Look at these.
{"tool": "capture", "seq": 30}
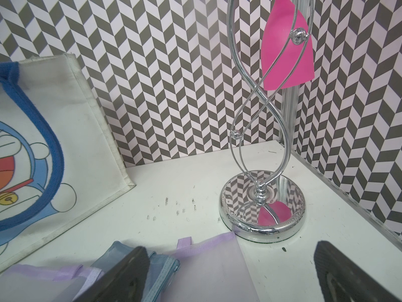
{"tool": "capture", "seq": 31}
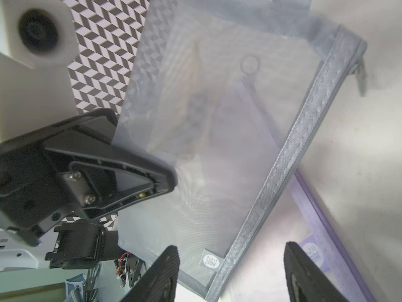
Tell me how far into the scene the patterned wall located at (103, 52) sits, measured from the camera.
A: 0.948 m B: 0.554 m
B: 0.554 m
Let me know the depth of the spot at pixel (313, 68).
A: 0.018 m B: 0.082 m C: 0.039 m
B: 0.082 m
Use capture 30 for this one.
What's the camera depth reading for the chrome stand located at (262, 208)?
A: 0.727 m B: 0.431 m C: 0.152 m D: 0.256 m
D: 0.256 m
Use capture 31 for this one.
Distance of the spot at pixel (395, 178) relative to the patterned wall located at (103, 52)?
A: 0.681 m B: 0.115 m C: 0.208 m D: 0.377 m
A: 0.681 m
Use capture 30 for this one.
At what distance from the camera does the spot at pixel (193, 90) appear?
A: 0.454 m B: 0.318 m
A: 0.454 m
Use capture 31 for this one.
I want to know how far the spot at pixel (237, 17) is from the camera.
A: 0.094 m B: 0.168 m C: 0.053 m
A: 0.094 m
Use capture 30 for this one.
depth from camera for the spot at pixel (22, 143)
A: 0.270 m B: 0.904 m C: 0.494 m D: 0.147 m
A: 0.270 m
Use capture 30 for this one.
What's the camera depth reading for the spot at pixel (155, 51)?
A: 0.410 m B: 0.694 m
A: 0.410 m
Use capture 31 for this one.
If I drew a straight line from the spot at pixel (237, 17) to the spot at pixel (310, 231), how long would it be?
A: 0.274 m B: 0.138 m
B: 0.138 m
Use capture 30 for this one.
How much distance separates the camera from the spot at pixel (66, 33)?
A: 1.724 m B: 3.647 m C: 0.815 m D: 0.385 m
D: 0.385 m
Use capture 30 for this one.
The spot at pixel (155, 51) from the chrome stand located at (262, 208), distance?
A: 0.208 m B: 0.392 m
B: 0.392 m
